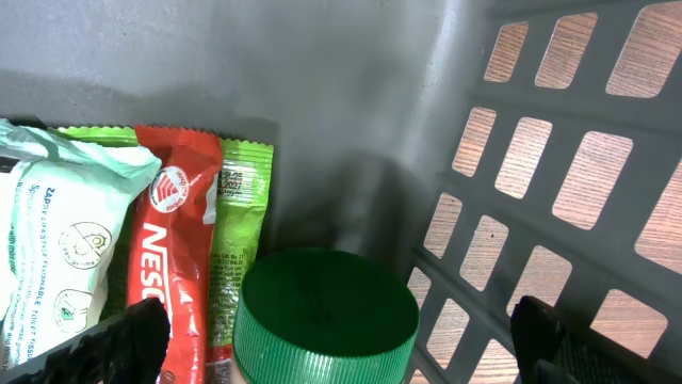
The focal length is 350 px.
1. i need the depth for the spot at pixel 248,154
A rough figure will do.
It's about 130mm away.
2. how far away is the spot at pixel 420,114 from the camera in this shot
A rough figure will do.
It's roughly 146mm from the lens.
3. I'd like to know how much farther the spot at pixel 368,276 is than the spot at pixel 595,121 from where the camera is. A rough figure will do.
By about 44mm.
